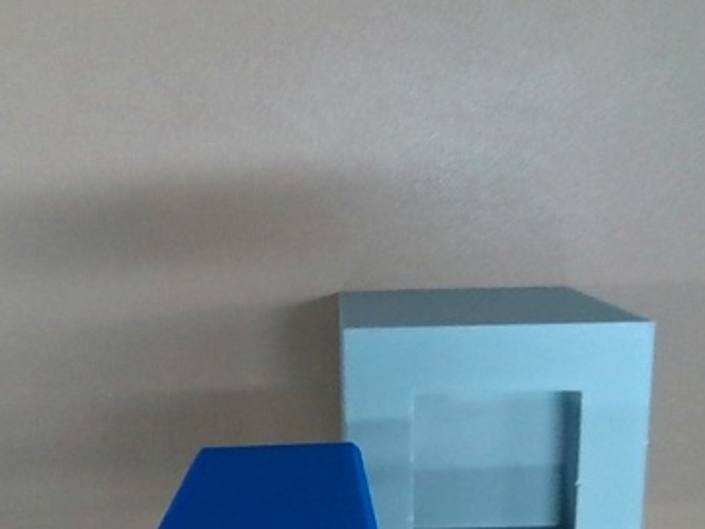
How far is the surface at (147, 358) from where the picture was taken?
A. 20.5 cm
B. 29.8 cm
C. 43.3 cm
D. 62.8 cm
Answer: B
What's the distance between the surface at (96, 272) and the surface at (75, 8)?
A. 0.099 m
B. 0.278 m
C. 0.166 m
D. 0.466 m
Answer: A
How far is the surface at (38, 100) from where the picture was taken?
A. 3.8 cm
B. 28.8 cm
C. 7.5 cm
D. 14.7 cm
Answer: B
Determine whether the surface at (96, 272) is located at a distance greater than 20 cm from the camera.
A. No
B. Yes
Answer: B
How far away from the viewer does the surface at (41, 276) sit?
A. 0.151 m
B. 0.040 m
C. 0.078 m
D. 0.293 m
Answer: D
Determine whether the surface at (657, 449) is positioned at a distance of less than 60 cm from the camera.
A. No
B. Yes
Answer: B
